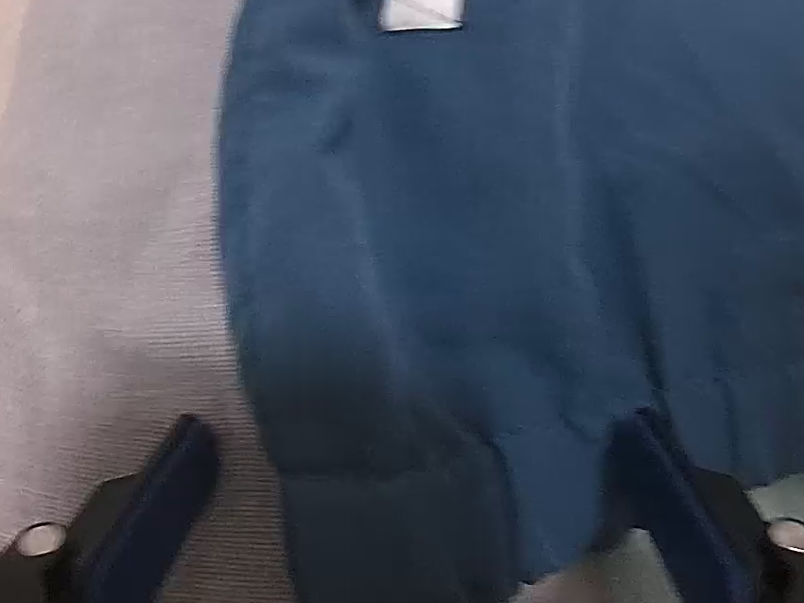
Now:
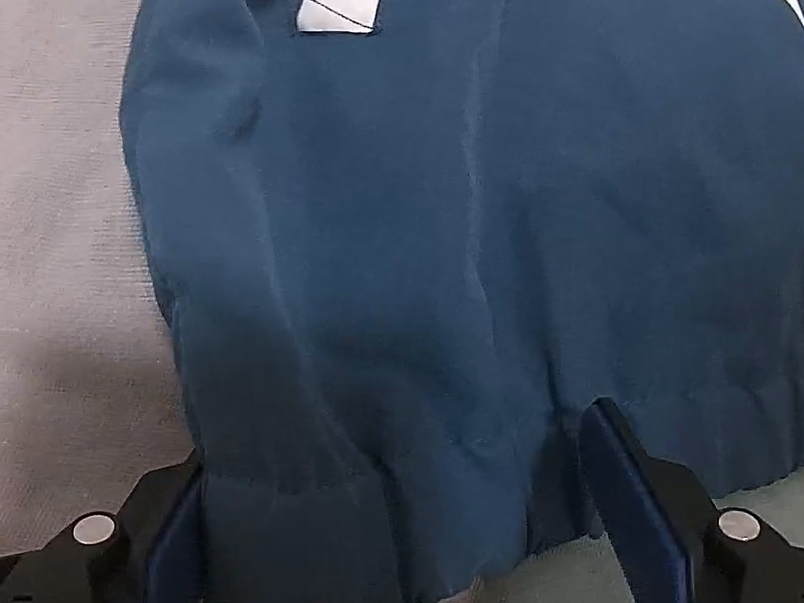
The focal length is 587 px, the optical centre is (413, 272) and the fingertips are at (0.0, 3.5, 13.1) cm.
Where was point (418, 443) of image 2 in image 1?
[524, 425]
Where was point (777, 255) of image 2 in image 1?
out of view
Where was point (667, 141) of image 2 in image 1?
[743, 123]
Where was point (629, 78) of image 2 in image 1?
[702, 58]
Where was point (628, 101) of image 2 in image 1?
[703, 80]
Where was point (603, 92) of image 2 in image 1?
[680, 72]
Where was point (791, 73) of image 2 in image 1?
out of view
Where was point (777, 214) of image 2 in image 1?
out of view
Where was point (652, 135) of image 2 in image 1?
[729, 119]
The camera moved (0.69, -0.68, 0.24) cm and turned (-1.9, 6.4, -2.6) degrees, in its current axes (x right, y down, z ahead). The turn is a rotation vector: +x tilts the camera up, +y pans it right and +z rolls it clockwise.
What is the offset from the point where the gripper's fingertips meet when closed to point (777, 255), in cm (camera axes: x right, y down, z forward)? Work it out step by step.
Same point in image 1: out of view, so can't triangulate
Estimated depth: about 13.7 cm
Right of the camera: about 9.9 cm
Down from the camera: about -0.5 cm
From the fingertips = (right, down, depth) - fingertips = (9.9, -0.5, 13.7) - (0.0, 3.5, 13.1) = (9.9, -4.0, 0.6) cm
Between the fingers? no
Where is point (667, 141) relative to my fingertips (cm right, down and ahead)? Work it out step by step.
Same point in image 1: (743, 123)
Lens distortion: too large to triangulate
Estimated depth: about 13.7 cm
Right of the camera: about 6.5 cm
Down from the camera: about -3.3 cm
From the fingertips = (right, down, depth) - fingertips = (6.5, -3.3, 13.7) - (0.0, 3.5, 13.1) = (6.5, -6.8, 0.6) cm
Between the fingers? no
